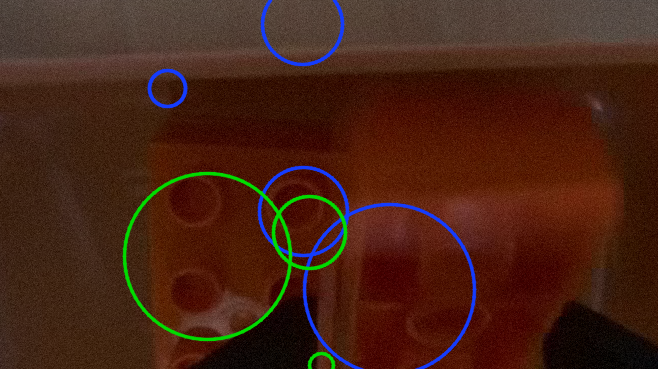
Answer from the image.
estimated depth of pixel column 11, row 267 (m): 0.134
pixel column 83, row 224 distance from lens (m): 0.132
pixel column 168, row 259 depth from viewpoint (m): 0.106
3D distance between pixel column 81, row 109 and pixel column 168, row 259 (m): 0.039
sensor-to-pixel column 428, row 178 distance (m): 0.092
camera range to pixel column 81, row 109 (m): 0.127
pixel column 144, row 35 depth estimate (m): 0.126
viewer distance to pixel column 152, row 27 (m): 0.126
